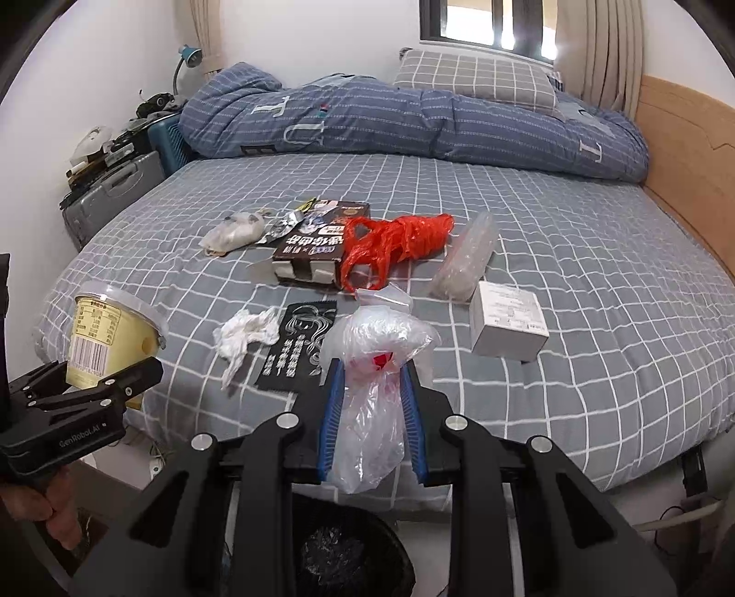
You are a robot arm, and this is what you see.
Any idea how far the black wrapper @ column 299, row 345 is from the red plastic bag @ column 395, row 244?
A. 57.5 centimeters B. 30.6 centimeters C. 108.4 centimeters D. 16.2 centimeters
D
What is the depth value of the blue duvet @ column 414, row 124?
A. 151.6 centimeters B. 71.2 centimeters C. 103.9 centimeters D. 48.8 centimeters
B
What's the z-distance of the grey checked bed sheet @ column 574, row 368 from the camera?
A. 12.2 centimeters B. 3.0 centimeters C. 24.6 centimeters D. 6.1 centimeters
C
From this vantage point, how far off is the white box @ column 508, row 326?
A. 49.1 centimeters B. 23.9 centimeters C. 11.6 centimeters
B
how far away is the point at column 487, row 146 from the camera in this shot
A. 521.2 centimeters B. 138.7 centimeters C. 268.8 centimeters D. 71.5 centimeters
D
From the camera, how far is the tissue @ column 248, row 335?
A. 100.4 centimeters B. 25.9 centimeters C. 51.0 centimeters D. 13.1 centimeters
B
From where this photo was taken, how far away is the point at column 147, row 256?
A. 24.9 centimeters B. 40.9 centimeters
B
